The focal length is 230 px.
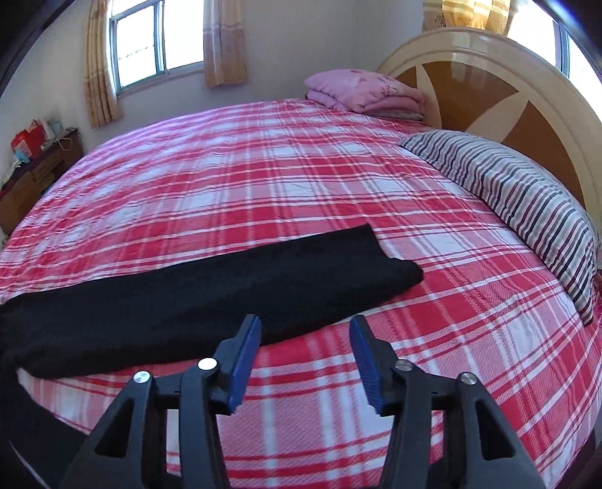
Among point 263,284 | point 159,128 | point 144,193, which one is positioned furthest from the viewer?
point 159,128

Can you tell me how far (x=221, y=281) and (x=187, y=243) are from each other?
97mm

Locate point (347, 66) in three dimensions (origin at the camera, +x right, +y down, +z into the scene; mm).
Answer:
(414, -1771, 1554)

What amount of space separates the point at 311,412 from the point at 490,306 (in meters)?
0.207

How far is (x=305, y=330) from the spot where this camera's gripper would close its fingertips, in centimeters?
6.4

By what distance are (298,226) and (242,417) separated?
0.238 m

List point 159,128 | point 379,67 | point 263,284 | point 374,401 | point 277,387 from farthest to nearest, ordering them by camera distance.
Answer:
point 379,67 → point 159,128 → point 263,284 → point 277,387 → point 374,401

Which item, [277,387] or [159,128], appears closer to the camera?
[277,387]

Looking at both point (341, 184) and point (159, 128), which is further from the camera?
point (159, 128)

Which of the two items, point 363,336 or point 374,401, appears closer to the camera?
point 374,401

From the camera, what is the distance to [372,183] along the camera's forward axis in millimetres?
397

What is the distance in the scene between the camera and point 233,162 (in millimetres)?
460

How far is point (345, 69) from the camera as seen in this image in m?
0.881

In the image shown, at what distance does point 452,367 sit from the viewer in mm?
146

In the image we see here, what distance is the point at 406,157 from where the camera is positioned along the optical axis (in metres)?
0.495

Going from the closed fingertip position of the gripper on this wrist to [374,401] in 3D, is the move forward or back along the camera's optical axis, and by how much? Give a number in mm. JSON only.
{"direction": "back", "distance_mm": 60}

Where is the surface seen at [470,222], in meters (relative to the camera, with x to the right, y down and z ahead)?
(0.286, -0.061, 0.317)

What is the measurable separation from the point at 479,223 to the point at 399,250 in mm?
204

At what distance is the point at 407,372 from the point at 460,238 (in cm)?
29.8

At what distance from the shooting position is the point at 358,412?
0.133 meters

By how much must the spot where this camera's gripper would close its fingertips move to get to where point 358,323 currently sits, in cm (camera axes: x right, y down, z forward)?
(2.6, -0.5, -2.1)

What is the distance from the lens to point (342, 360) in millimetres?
164

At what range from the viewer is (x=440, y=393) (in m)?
0.060

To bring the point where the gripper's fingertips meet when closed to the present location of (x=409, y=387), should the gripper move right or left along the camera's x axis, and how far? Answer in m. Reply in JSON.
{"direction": "right", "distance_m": 0.035}

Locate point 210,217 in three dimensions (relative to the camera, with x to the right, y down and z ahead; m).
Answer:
(-0.139, -0.062, 0.325)

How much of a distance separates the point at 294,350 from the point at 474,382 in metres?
0.138

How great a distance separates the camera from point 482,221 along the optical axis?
0.325 metres
